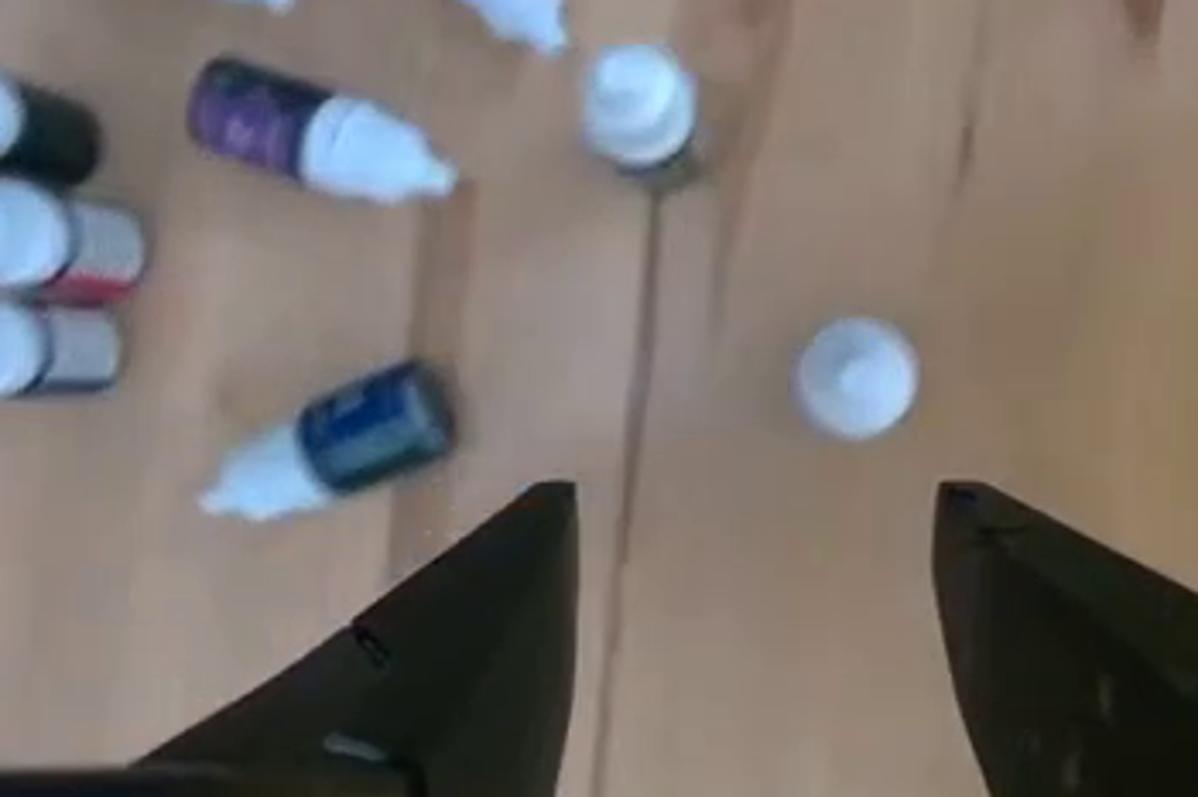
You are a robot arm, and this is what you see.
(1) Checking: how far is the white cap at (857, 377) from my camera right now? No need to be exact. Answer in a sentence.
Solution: Seen from the camera, the white cap at (857, 377) lies at a depth of 16 cm.
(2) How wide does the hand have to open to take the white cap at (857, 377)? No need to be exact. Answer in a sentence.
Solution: The white cap at (857, 377) is approximately 2 cm in width.
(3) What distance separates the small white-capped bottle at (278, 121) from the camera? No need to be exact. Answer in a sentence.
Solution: The picture puts the small white-capped bottle at (278, 121) at a depth of 20 cm.
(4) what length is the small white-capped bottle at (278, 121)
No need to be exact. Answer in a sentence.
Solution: The estimated length of the small white-capped bottle at (278, 121) is 5 cm.
